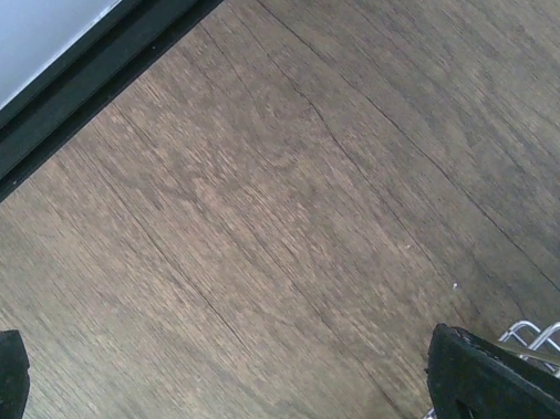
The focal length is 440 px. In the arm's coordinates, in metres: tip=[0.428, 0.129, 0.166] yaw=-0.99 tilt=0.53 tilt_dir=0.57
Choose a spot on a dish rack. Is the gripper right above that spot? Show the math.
Dish rack: at (524, 332)
Where the gripper would land: (225, 284)
Offset right in the image ≈ 0.171 m
Offset up in the image ≈ -0.030 m
Image right, in the arm's axes = (cos(yaw), sin(yaw)) = (cos(-0.99), sin(-0.99)) = (0.549, -0.836)
Image up, in the arm's axes = (-sin(yaw), cos(yaw)) = (0.836, 0.549)
Move = offset right * image right + offset up * image up = 0.171 * (0.549, -0.836) + (-0.030) * (0.836, 0.549) = (0.069, -0.159) m
Target = tip + move = (0.428, 0.129) + (0.069, -0.159) = (0.497, -0.030) m
Distance to move = sqrt(0.069^2 + (-0.159)^2) = 0.173 m
Lined up (within 0.02 m)? 0.173 >= 0.02, so no
